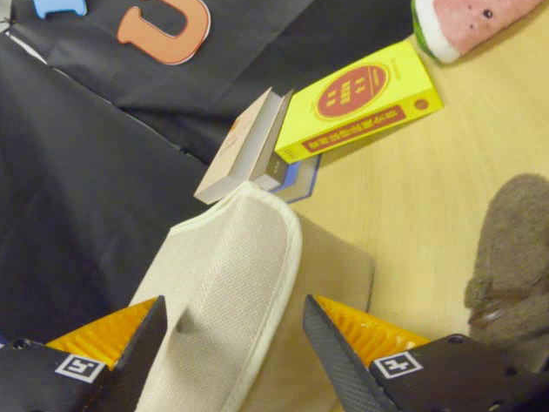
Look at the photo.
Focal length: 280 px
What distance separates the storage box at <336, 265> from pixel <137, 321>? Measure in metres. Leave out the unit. 0.149
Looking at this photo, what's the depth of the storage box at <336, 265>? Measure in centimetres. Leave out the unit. 21.0
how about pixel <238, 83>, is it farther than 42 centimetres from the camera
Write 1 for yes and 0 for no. 1
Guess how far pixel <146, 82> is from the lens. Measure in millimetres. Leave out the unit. 820
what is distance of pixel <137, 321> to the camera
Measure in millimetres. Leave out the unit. 109
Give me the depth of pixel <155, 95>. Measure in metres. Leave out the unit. 0.850
